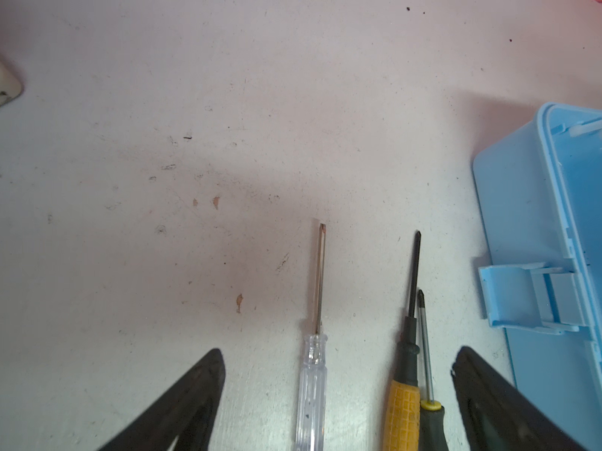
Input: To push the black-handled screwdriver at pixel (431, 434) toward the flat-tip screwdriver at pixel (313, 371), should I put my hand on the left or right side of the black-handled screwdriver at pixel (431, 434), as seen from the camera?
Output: right
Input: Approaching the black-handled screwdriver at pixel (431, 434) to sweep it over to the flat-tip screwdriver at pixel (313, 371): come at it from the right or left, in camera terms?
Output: right
